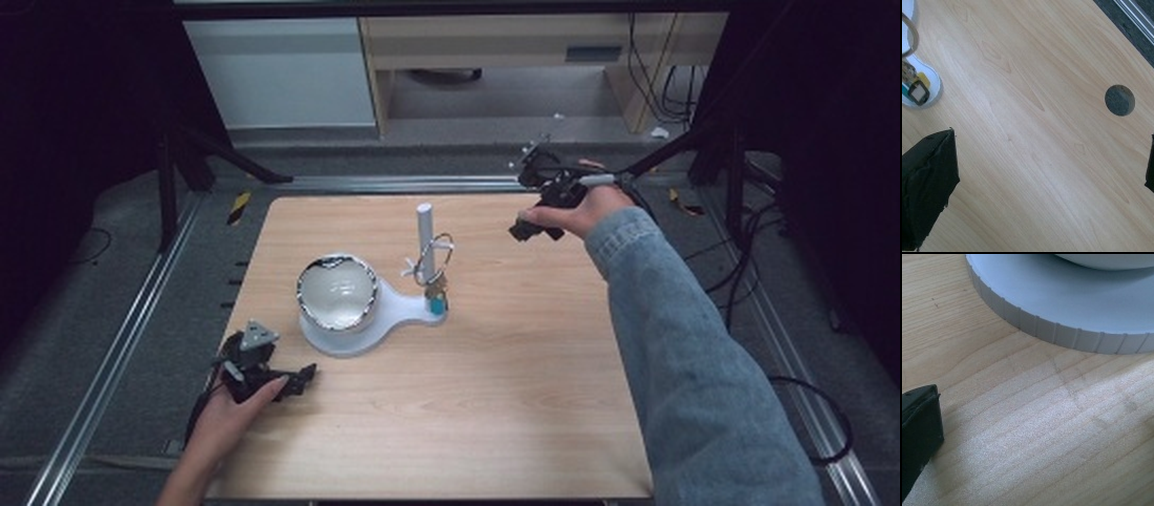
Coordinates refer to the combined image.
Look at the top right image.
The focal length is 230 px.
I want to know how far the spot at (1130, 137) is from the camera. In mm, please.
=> Approx. 335 mm.
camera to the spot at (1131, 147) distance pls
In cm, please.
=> Approx. 33.2 cm.
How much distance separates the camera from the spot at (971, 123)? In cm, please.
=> Approx. 30.3 cm.
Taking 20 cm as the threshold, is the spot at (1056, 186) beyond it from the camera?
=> Yes.
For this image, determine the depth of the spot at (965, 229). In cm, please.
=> Approx. 27.8 cm.
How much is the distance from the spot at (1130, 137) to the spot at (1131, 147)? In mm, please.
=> Approx. 16 mm.
